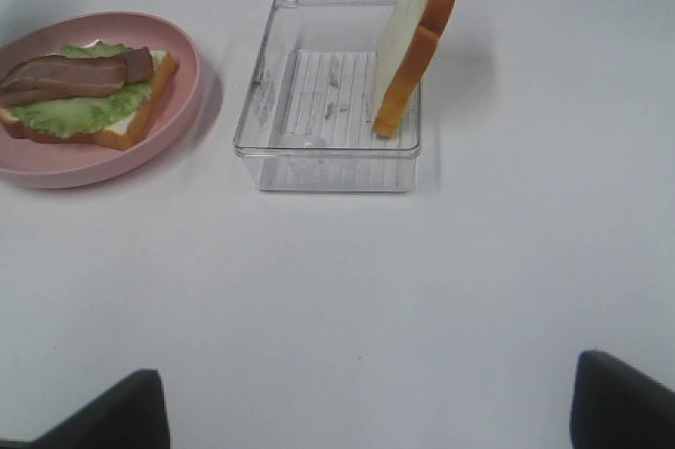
Question: Left or right of the gripper: the sandwich at (x=97, y=94)?
Options: left | right
Answer: left

Question: Tell me whether the pink plate at (x=25, y=162) is left or right of the end effector.
Options: left | right
Answer: left

Question: To have my jaws aim straight at the sandwich at (x=97, y=94), which way in my camera view: up or down?
Options: up | down
Answer: up

Question: What's the vertical misalignment between the gripper heading and the bread at (x=419, y=22), seen in the wrist cam?
Options: up 0.080 m | down 0.080 m
Answer: up 0.080 m

Question: How far do the fingertips need to slide left or right to match up with the bread at (x=419, y=22)?
Options: right 0.045 m | left 0.045 m
Answer: right 0.045 m

Question: remaining gripper advance to the sandwich at (x=97, y=94)?
Options: 0.373 m | 0.219 m
Answer: 0.373 m

Question: How far does the hand need to go straight ahead to be even with the pink plate at (x=25, y=162)?
Options: 0.724 m | 0.357 m | 1.469 m
Answer: 0.357 m

